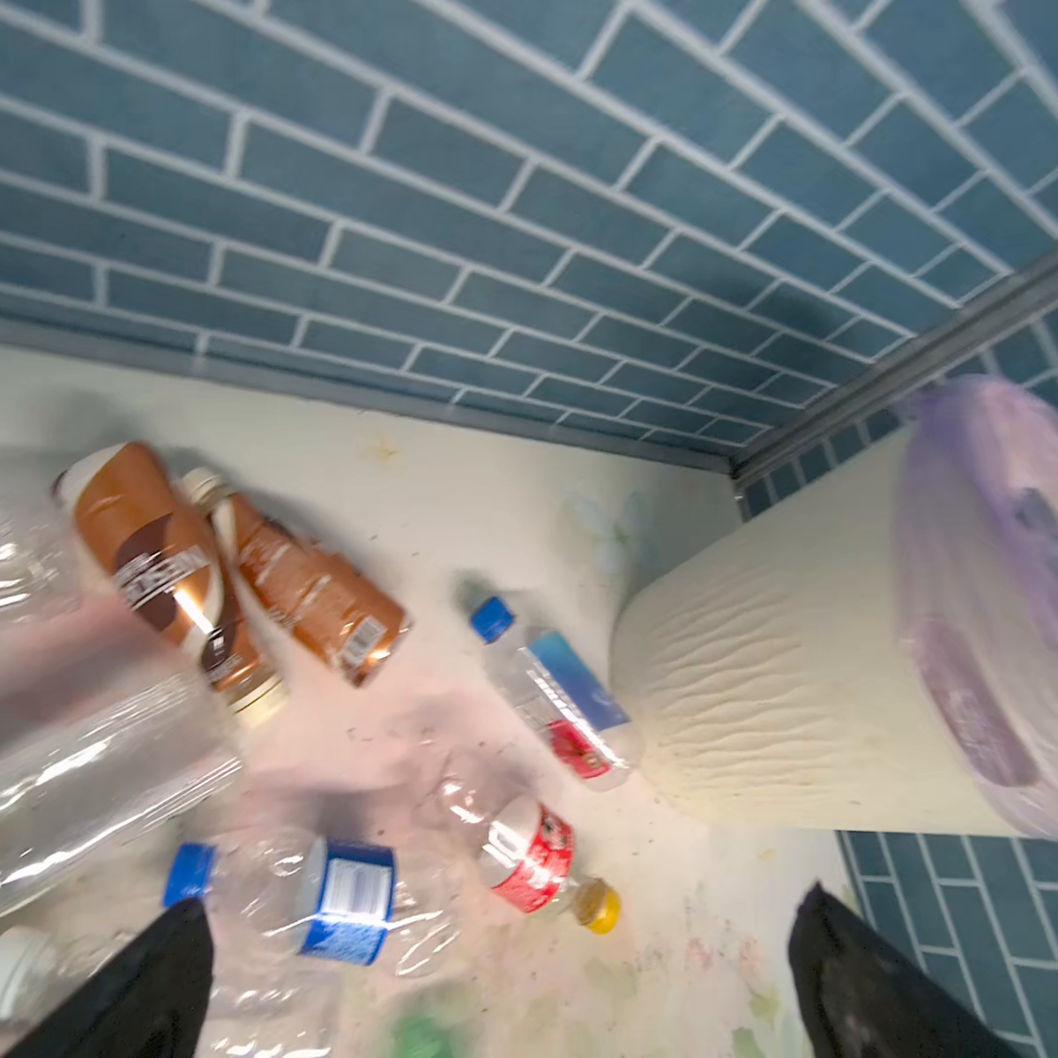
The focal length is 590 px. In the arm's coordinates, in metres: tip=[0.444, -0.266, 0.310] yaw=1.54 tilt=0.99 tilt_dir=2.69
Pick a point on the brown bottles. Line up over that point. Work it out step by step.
Brown bottles: pixel (224, 578)
Where the gripper would land: (215, 874)
Error right in the picture ≈ -0.021 m
Error up in the picture ≈ 0.147 m
Picture right, in the arm's axes = (cos(yaw), sin(yaw)) = (cos(1.54), sin(1.54)) = (0.031, 1.000)
Picture up, in the arm's axes = (-sin(yaw), cos(yaw)) = (-1.000, 0.031)
Move = error right × picture right + error up × picture up = -0.021 × (0.031, 1.000) + 0.147 × (-1.000, 0.031) = (-0.148, -0.016) m
Goal = tip + move = (0.444, -0.266) + (-0.148, -0.016) = (0.296, -0.282) m
Length of the move = √((-0.148)² + (-0.016)²) = 0.149 m
Lined up already (within 0.02 m)? 0.149 ≥ 0.02, so no
